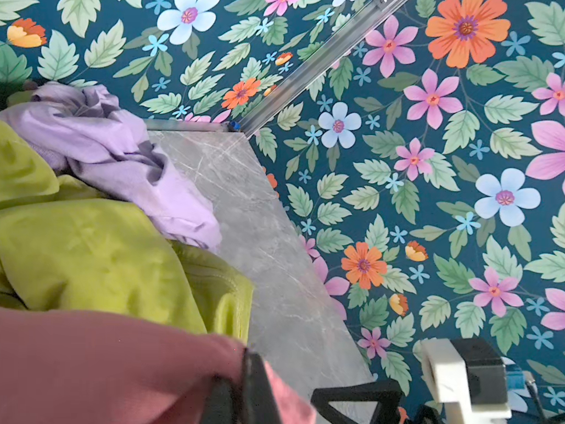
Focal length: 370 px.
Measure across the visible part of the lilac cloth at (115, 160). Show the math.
Real span ~ 25.1 cm
Endpoints: (35, 91), (217, 247)
Apparent span = sqrt((217 - 35)**2 + (247 - 91)**2) = 240 px
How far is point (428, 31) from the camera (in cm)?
64.8
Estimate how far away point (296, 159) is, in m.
0.81
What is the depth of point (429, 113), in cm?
65.6
